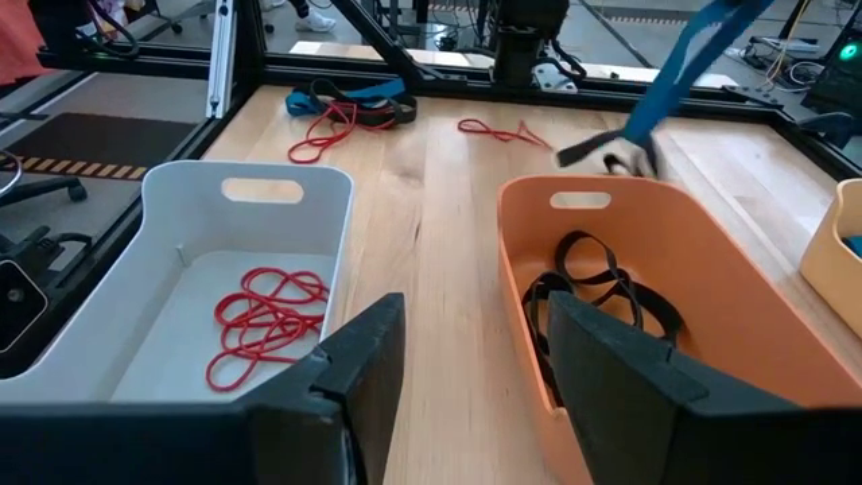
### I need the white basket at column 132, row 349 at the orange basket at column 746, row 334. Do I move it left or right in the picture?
right

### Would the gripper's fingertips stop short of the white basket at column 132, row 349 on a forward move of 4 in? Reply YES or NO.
YES

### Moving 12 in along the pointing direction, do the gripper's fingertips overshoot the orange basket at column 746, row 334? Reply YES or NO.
YES

